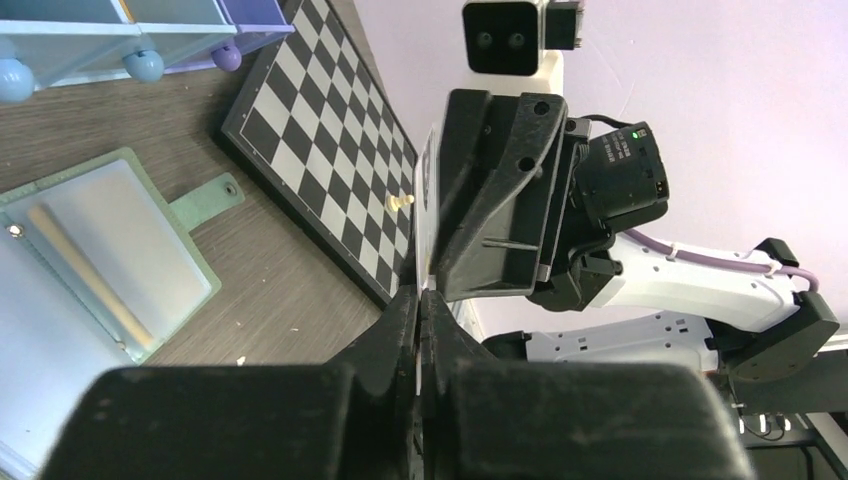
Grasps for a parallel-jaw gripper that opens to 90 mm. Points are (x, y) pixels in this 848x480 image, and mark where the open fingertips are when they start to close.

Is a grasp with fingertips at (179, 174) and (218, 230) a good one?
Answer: Yes

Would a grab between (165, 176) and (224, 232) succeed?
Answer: Yes

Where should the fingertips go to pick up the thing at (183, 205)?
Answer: [[167, 184], [225, 219]]

